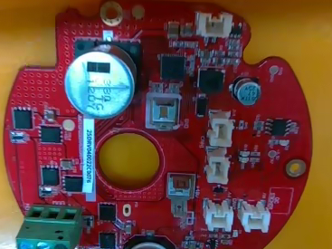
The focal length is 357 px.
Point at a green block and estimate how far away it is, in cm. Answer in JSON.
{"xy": [48, 229], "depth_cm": 10.3}
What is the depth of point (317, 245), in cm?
13.8
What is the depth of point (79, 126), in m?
0.104
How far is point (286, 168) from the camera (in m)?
0.110
